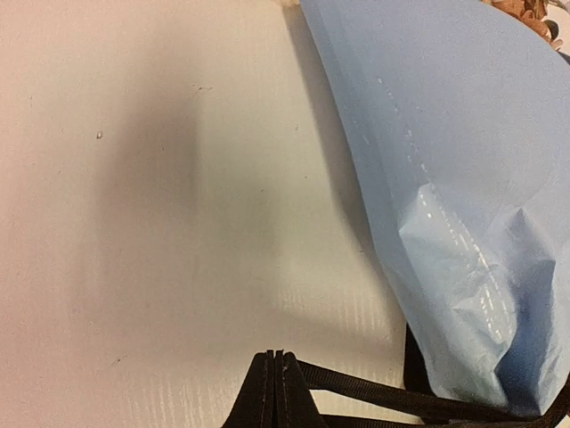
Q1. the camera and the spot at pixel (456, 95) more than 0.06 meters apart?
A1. Yes.

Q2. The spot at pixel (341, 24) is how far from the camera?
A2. 0.126 meters.

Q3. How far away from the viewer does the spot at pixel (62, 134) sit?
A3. 0.138 meters.

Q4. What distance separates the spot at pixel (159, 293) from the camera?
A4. 0.137 meters.

